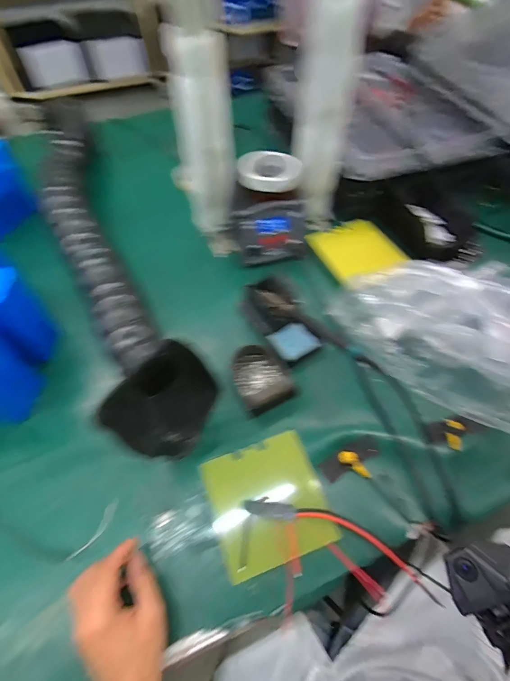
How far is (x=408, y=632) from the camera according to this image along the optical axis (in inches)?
18.88

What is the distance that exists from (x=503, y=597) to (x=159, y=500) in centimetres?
37.1

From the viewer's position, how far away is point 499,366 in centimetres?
49.2

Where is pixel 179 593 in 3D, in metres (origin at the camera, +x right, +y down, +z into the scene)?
(-0.087, 0.293, 0.404)

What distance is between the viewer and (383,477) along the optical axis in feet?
1.487

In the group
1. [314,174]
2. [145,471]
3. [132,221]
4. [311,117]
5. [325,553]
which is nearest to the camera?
[325,553]

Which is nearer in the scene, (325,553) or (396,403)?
(325,553)

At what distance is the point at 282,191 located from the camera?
626 mm

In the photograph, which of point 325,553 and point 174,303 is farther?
point 174,303

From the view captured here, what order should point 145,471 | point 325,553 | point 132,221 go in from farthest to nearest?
point 132,221 → point 145,471 → point 325,553

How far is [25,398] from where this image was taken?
54.5 cm

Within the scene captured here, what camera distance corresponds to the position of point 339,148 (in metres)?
0.664

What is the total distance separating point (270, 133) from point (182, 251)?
0.384 meters

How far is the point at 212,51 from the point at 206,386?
450 millimetres

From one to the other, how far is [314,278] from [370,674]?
0.570 metres

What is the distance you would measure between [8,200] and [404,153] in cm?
84.4

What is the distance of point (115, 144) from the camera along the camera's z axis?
37.62 inches

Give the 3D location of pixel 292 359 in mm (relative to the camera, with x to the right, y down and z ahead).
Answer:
(60, 30, 552)

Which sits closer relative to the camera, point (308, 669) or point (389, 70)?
point (308, 669)

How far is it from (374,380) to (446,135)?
0.704m

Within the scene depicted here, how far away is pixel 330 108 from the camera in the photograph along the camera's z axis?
59.4cm

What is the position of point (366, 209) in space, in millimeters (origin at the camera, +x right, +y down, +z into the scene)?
(236, -278, 737)

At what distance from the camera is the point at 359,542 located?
414 millimetres
